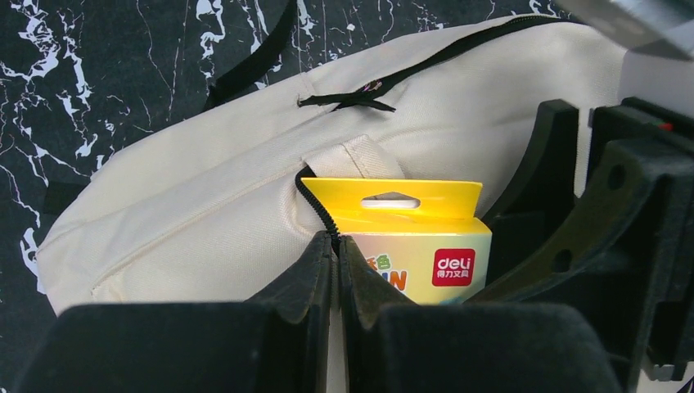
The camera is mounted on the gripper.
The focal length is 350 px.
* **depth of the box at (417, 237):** 6.1 in
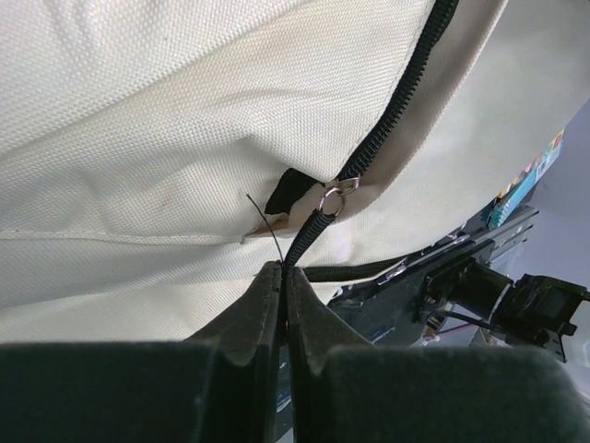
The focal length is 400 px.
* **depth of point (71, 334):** 6.1 in
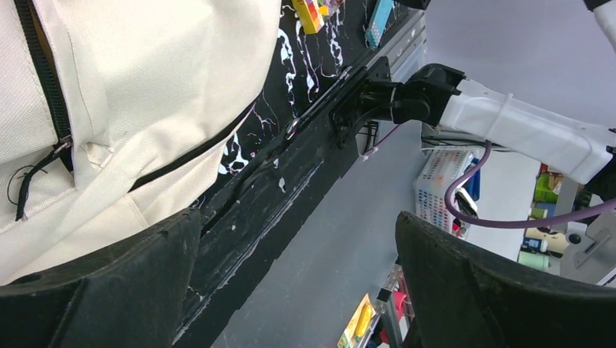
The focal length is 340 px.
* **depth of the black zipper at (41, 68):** 5.9 in
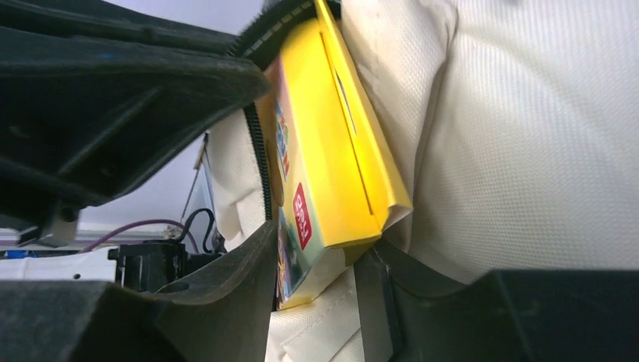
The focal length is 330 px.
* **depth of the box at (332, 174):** 4.0 in
